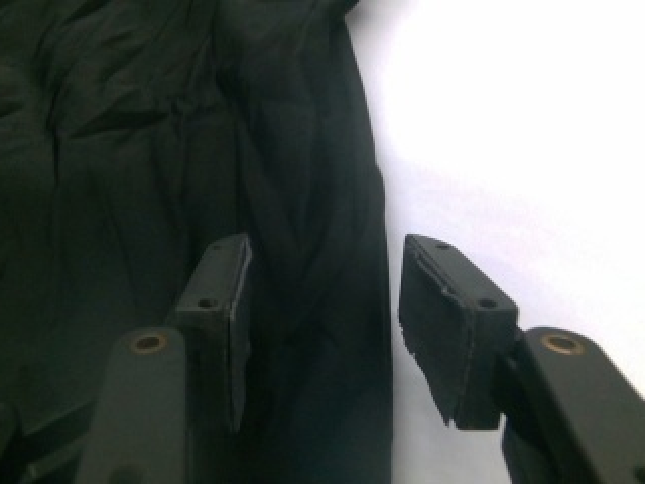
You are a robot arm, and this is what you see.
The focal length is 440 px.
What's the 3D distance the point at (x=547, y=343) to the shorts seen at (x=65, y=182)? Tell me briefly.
Roughly 147 millimeters.
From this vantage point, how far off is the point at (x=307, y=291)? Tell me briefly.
132 millimeters.
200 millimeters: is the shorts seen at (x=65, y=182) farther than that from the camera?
No.
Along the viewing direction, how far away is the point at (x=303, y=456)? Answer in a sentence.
That's 99 millimeters.
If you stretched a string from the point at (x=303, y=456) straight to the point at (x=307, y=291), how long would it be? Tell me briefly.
Looks like 47 millimeters.
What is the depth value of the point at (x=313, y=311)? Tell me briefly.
128 millimeters from the camera.
